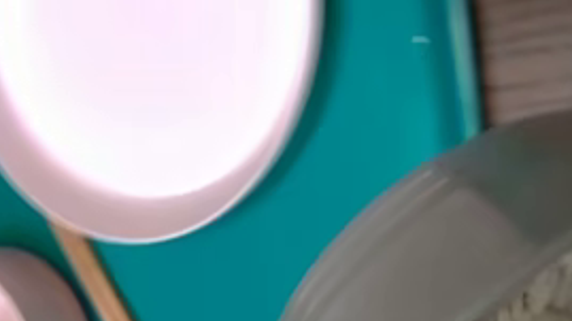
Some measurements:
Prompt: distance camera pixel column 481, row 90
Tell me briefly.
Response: From the lens, pixel column 481, row 90 is about 23.9cm away.

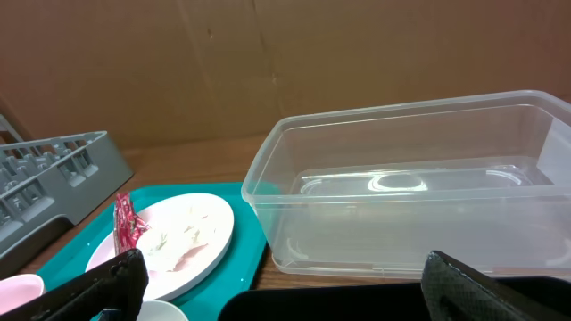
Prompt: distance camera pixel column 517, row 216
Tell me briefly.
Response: From the lens, pixel column 517, row 216 is about 21.7cm away.

